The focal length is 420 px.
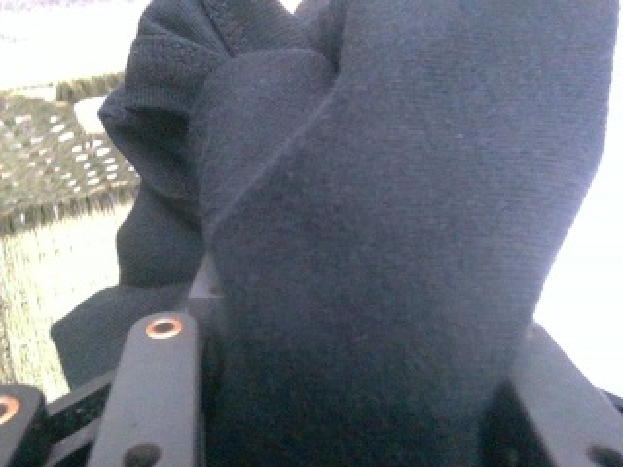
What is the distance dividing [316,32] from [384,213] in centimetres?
5.9

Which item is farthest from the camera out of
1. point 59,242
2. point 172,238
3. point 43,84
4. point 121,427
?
point 59,242

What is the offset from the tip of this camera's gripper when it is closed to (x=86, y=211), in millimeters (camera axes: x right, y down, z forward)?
(-154, -23, 164)

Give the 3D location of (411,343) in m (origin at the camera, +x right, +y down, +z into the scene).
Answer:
(0.014, 0.016, 0.062)

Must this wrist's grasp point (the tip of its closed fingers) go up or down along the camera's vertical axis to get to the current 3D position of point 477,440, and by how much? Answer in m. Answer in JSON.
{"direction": "down", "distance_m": 0.026}

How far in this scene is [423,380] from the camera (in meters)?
0.063

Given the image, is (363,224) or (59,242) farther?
(59,242)

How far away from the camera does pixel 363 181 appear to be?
0.063 metres

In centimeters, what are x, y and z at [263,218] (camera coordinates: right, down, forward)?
(-0.8, -0.2, 6.9)

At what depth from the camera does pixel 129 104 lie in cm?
11.5

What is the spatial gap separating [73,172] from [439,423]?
26.2 centimetres

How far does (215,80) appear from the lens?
103 millimetres

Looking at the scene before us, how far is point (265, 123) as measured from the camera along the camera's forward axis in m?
0.084

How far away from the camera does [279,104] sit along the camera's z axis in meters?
0.086

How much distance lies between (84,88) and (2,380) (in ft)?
0.541

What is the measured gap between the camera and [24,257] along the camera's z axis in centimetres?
25.8

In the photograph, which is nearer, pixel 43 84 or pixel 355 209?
pixel 355 209

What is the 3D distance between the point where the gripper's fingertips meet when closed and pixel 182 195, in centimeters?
4.8

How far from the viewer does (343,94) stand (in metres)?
0.066

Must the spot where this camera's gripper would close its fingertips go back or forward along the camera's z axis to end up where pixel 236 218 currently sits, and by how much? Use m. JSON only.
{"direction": "back", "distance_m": 0.043}

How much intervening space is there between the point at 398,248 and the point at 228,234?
2.8 cm

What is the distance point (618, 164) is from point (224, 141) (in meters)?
0.465

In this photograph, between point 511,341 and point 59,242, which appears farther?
point 59,242

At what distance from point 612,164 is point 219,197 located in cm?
46.5

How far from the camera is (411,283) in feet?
0.203

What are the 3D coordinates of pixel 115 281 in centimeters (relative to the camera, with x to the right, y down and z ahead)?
(-12.8, 3.1, 26.6)

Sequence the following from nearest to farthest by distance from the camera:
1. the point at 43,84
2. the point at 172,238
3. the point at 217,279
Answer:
the point at 217,279 → the point at 172,238 → the point at 43,84
